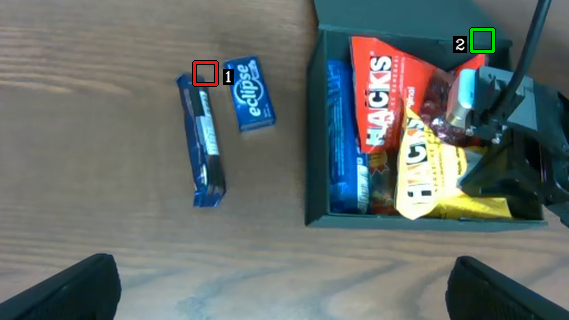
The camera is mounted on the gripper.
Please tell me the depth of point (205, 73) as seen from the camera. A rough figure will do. Around 16 inches
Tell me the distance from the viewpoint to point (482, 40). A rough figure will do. Around 14 inches
